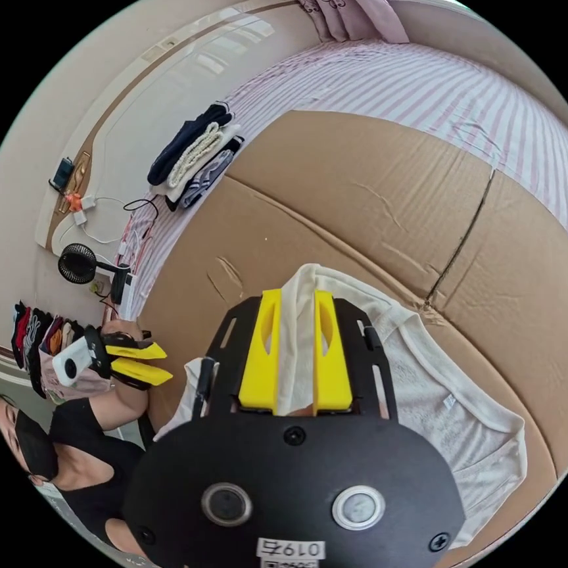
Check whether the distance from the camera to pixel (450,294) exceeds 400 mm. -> no
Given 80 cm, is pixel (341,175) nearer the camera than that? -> yes
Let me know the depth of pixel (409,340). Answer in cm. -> 19.9
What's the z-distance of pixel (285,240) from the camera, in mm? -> 347
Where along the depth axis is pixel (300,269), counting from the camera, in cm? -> 29.5
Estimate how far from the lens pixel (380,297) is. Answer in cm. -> 23.4
